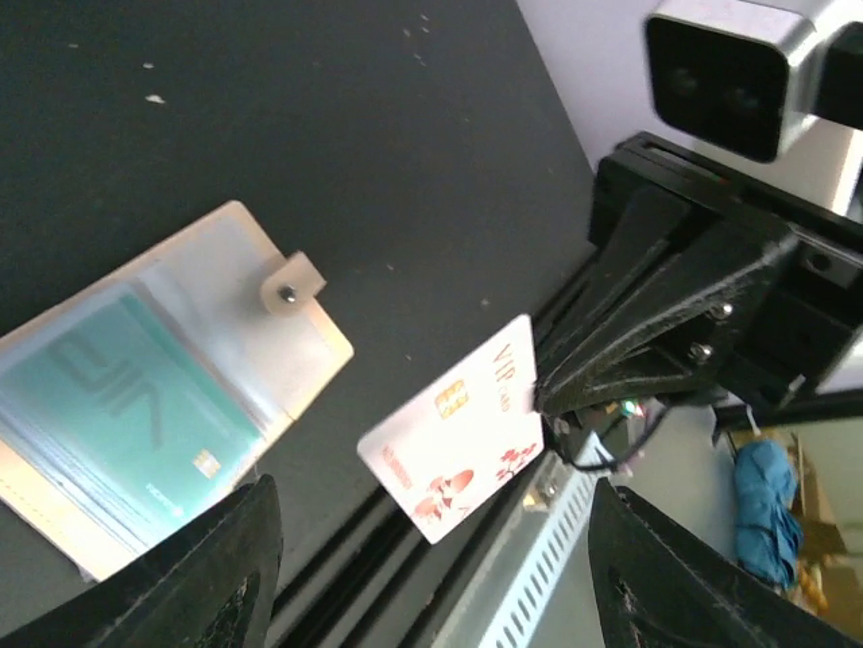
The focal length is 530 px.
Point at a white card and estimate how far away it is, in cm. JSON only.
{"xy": [459, 425], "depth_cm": 14.5}
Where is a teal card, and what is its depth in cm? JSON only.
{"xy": [127, 405], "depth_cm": 20.9}
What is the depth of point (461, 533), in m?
0.337
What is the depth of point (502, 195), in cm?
47.9
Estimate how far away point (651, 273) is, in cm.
16.4
